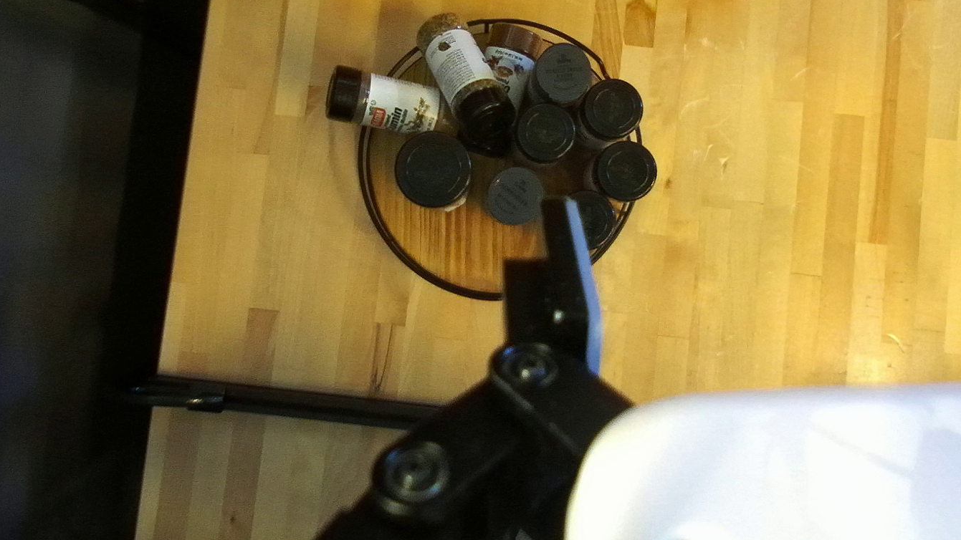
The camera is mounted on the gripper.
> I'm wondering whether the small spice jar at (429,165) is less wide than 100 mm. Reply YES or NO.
YES.
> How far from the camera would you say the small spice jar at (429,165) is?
I'd say 531 mm.
